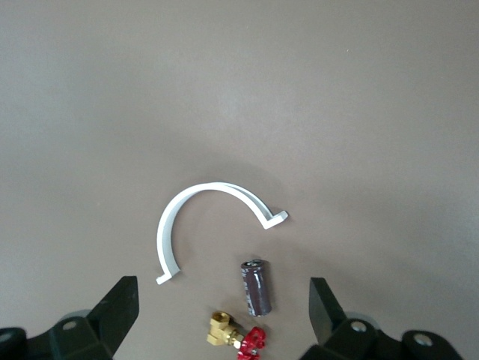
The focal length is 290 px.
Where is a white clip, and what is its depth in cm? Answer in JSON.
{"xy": [268, 220], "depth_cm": 33.9}
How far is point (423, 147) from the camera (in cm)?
30.5
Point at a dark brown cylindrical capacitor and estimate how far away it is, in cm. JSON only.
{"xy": [253, 269], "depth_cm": 34.9}
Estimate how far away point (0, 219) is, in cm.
51.4
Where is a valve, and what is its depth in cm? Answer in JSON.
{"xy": [223, 334], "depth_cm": 36.8}
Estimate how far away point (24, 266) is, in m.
0.505
